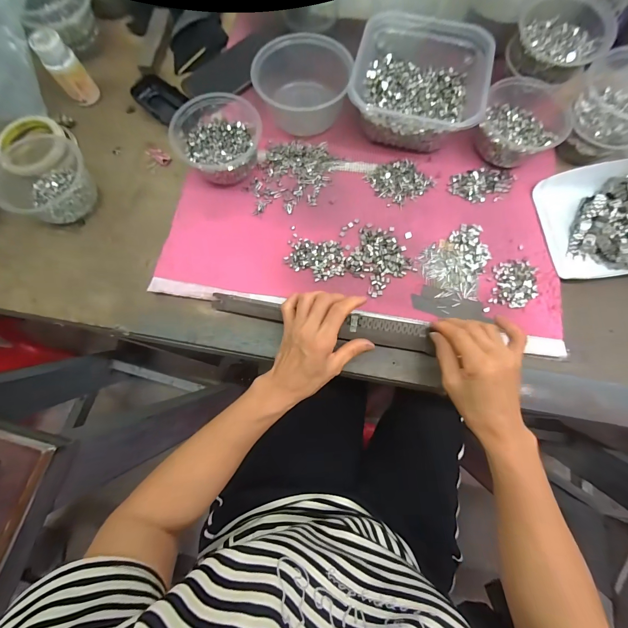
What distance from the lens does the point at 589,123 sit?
1.382ft

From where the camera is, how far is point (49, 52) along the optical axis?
1.372 feet

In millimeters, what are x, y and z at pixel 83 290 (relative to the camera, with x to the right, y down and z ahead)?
(-303, -32, 407)

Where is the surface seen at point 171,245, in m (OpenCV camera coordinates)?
(-0.192, -0.092, 0.416)

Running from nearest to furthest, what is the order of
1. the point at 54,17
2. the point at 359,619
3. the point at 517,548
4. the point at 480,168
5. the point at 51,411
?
the point at 359,619, the point at 517,548, the point at 480,168, the point at 54,17, the point at 51,411

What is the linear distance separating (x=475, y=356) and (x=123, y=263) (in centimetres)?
45.0

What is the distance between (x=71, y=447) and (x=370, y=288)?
0.480 meters

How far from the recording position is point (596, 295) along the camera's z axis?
0.407 metres

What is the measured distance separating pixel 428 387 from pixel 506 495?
0.132 meters

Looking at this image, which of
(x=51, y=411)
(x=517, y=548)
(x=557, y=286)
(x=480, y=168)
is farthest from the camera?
(x=51, y=411)

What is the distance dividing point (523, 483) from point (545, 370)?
0.153 m

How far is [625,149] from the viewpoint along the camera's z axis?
43.7cm

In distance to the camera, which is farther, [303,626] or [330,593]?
[330,593]

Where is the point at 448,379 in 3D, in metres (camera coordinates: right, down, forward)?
(0.143, 0.070, 0.329)

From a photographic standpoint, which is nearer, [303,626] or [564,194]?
[303,626]

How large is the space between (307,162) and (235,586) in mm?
475

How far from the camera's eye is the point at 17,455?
0.393 meters

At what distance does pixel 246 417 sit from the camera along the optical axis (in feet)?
1.119

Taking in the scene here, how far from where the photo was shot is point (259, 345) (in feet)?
1.290

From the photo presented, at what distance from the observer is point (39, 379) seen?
25.96 inches

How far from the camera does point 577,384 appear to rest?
37.6 cm

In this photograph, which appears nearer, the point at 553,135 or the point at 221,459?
the point at 221,459

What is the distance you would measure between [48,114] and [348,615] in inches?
28.17
